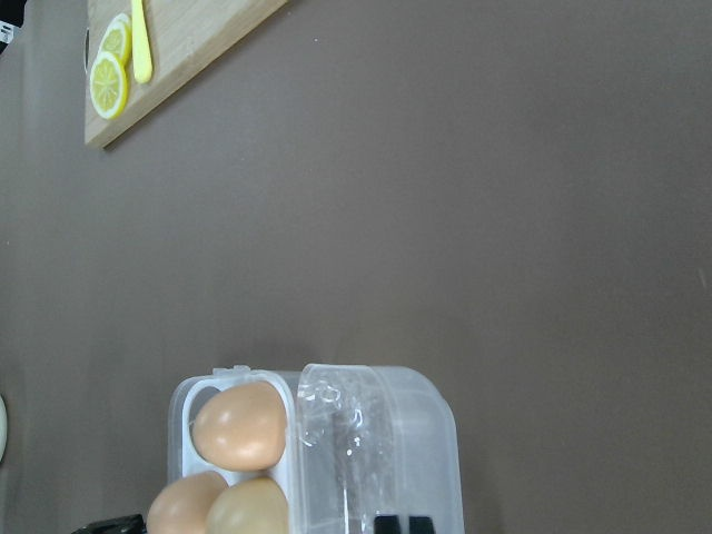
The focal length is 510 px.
Q1. How far into the scene is the lid seen at column 384, row 446, counting from the camera? A rough figure will do.
A1. 20 cm

Q2. how far away is the spot at column 317, row 105 from the camera in this shot
A rough figure will do.
A2. 32 cm

Q3. Farther one, the spot at column 403, row 82 or the spot at column 516, row 422?
A3. the spot at column 403, row 82

Q4. Distance of the lid seen at column 384, row 446 relative to the spot at column 259, row 475? A rough figure will do.
A4. 8 cm

Q5. Tell me the distance from the viewpoint to the spot at column 431, row 128. A rough figure will do.
A5. 26 cm

